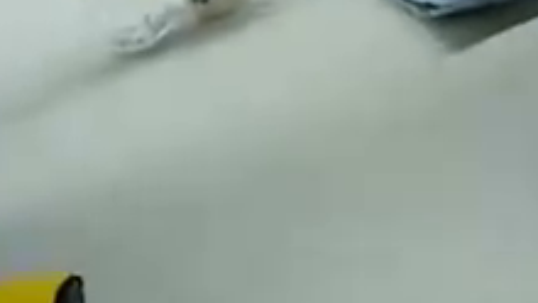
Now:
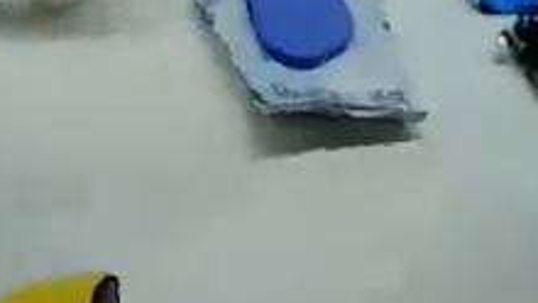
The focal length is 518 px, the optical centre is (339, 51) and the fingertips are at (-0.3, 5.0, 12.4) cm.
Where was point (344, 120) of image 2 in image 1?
[508, 3]
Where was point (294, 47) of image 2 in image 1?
out of view
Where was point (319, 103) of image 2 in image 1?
out of view
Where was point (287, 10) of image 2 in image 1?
out of view
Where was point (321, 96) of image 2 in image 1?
out of view
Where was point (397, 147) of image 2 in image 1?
out of view
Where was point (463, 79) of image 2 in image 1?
out of view
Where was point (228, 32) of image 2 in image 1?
out of view
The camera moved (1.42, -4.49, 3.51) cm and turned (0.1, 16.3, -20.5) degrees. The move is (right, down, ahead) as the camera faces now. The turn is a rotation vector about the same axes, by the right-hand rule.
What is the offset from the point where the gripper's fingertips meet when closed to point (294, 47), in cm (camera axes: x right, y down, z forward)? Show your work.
Match in image 1: out of view, so can't triangulate
Depth by eye ≈ 31.6 cm
Right of the camera = (x − centre x) × depth ÷ focal length = (294 − 339) × 31.6 ÷ 518 = -2.7 cm
Down from the camera = (y − centre y) × depth ÷ focal length = (47 − 51) × 31.6 ÷ 518 = -0.2 cm
Offset = (right, down, depth) − fingertips = (-2.7, -0.2, 31.6) − (-0.3, 5.0, 12.4) = (-2.4, -5.2, 19.2) cm
Between the fingers? no
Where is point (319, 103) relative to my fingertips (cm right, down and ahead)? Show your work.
Match in image 1: out of view, so can't triangulate
Depth by eye ≈ 27.5 cm
Right of the camera = (x − centre x) × depth ÷ focal length = (319 − 339) × 27.5 ÷ 518 = -1.1 cm
Down from the camera = (y − centre y) × depth ÷ focal length = (103 − 51) × 27.5 ÷ 518 = 2.8 cm
Offset = (right, down, depth) − fingertips = (-1.1, 2.8, 27.5) − (-0.3, 5.0, 12.4) = (-0.8, -2.2, 15.1) cm
Between the fingers? no
